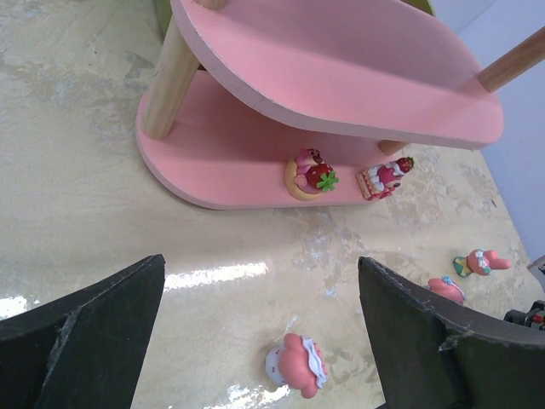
Q: How far is the hot-pink figurine at (x=444, y=285) displaced sideways from the gripper fingers? Tell me briefly.
A: It comes to 0.238m right.
Q: how far in front of the tool tip is the hot-pink figurine at (x=444, y=285), along the approach
Tell me briefly.
A: 0.139m forward.
Q: What is the distance between the camera and the pink toy at (x=294, y=364)? Tell me briefly.
A: Roughly 0.305m from the viewpoint.
Q: Compute the lateral displacement of the pink toy at (x=294, y=364) from the center of the fingertips. Tell me briefly.
A: It comes to 0.023m right.
